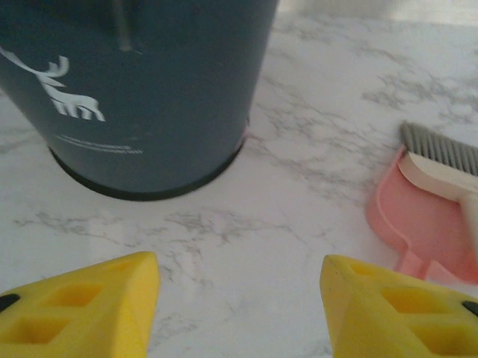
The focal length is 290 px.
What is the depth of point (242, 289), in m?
0.281
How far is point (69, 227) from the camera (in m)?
0.282
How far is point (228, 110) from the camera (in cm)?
23.1
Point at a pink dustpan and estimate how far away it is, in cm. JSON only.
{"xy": [422, 224], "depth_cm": 33.6}
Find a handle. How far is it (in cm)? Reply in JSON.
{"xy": [468, 203], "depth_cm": 33.1}
